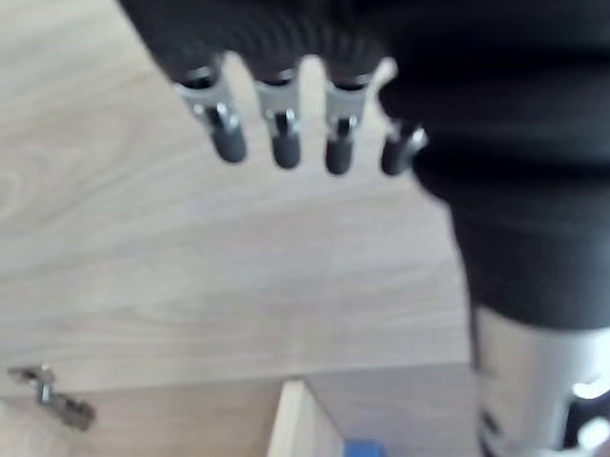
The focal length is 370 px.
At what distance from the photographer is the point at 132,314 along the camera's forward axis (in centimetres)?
29.5

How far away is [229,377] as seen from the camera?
321mm

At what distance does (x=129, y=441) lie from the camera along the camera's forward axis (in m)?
0.45

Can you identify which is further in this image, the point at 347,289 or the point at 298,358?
the point at 298,358

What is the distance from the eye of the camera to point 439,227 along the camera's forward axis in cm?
19.8

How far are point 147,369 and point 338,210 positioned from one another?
0.24m

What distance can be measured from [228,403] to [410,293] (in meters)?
0.22

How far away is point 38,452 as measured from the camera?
46.1cm

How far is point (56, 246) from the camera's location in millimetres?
280

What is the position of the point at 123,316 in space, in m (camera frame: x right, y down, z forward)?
(-0.145, 0.071, 0.300)

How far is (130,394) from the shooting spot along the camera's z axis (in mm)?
366

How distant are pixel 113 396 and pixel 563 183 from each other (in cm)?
43.4

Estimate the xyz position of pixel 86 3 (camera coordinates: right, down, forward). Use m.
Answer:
(-0.106, -0.110, 0.187)

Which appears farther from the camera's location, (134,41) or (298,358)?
(298,358)

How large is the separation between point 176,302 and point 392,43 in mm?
263

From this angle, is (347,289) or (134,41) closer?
(134,41)

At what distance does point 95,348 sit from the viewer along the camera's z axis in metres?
0.33

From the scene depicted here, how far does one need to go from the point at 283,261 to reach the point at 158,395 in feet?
0.74

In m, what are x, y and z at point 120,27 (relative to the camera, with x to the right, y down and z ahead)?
(-0.090, -0.099, 0.188)

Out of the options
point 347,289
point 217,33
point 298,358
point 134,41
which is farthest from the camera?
point 298,358

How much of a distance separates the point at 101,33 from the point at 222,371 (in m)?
0.26

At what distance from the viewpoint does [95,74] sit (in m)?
0.20

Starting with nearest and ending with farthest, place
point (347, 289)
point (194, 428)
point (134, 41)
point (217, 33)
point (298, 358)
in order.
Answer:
point (217, 33), point (134, 41), point (347, 289), point (298, 358), point (194, 428)
